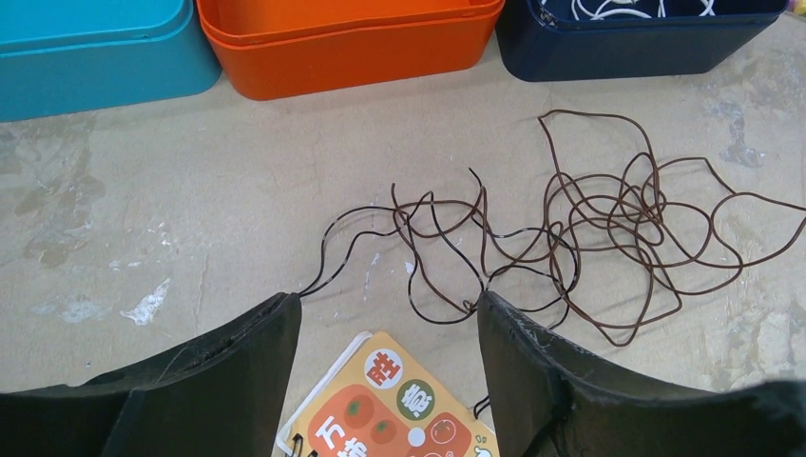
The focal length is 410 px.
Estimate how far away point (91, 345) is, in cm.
22.8
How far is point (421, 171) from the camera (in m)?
0.276
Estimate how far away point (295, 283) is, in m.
0.249
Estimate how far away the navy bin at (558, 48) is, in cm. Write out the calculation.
True span ≈ 17.5 cm
Edges: (498, 40), (749, 40)
Span in the image = 749 - 498 = 251 px
Distance = focal length * true span / span in the image = 410 * 17.5 / 251 = 28.6 cm
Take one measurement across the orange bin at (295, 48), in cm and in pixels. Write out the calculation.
True span ≈ 17.1 cm
Edges: (214, 49), (483, 49)
Span in the image = 483 - 214 = 269 px
